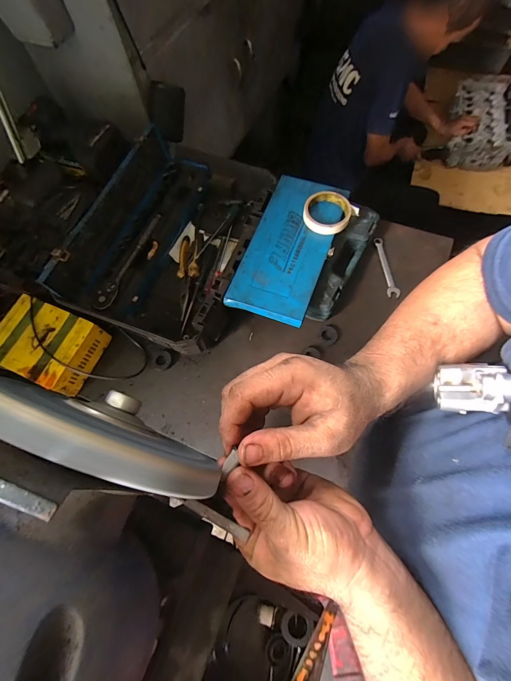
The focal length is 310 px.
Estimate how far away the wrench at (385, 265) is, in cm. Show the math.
Edge pixels: (375, 238), (395, 298)
Actual span across the line of sight: about 13.6 cm
Span in the image = sqrt((395 - 375)^2 + (298 - 238)^2) = 63 px
Depth = focal length * actual span / span in the image = 310 * 13.6 / 63 = 66.9 cm
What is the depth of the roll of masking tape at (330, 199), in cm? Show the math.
Edge pixels: (302, 213), (358, 213)
Actual span across the line of sight: about 11.0 cm
Span in the image = 358 - 302 = 56 px
Depth = focal length * actual span / span in the image = 310 * 11.0 / 56 = 60.9 cm
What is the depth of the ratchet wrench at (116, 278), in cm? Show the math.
Edge pixels: (156, 213), (100, 310)
Actual span across the line of sight: about 23.2 cm
Span in the image = sqrt((156 - 100)^2 + (310 - 213)^2) = 112 px
Depth = focal length * actual span / span in the image = 310 * 23.2 / 112 = 64.2 cm
